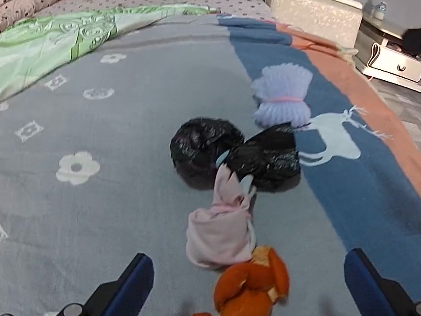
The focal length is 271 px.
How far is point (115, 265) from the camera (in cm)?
17.3
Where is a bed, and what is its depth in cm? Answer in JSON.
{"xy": [29, 192], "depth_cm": 19.5}
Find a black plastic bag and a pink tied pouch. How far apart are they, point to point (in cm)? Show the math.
Black plastic bag: pixel (235, 159), depth ≈ 23.1 cm
Pink tied pouch: pixel (220, 235), depth ≈ 17.1 cm
Gap across the image ≈ 5.5 cm
Depth gap = 23.1 − 17.1 = 6.0 cm
Distance = √(gap across the image² + depth gap²) = √(5.5² + 6.0²) = 8.1 cm
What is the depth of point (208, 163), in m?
0.229
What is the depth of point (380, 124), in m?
0.351
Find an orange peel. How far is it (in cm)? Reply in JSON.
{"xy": [244, 301], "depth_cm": 14.4}
